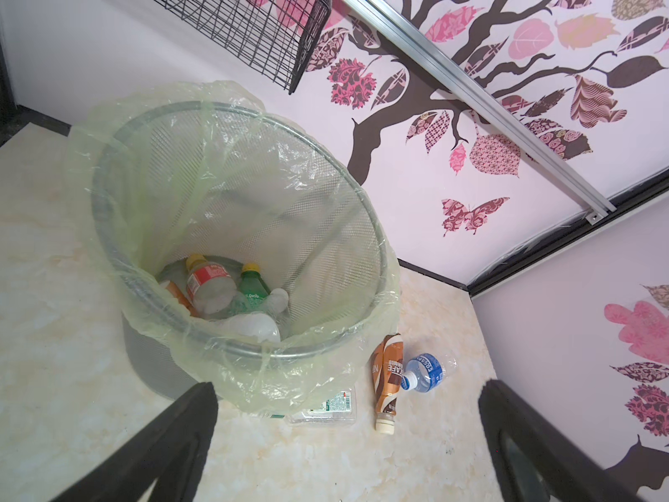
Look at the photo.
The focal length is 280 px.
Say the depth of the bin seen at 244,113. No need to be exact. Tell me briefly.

31 cm.

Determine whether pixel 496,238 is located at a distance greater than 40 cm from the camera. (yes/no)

Yes.

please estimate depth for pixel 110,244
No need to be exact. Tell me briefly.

Roughly 18 cm.

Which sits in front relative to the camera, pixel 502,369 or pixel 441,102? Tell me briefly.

Pixel 441,102 is in front.

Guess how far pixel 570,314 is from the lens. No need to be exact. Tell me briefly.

Maybe 72 cm.

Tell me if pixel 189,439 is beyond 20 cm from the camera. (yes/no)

No.

